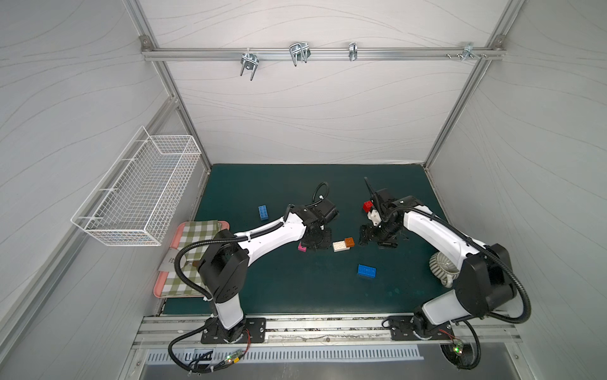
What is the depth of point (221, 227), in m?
0.992
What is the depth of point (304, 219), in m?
0.605
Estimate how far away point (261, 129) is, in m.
1.093
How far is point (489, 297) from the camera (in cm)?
44.0
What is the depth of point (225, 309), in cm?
55.4
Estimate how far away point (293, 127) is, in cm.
111.0
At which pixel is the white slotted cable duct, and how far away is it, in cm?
(401, 351), 71.8 cm
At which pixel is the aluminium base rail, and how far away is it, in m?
(329, 328), 0.763 m
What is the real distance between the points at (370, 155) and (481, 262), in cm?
85.5
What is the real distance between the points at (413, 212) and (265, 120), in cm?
77.3
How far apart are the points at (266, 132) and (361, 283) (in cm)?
78.3
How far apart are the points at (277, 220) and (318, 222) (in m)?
0.119
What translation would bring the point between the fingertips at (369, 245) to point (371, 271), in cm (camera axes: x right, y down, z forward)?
1.1, 10.1, 1.2
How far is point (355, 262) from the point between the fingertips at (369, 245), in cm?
10.6
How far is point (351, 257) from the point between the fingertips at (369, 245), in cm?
11.0
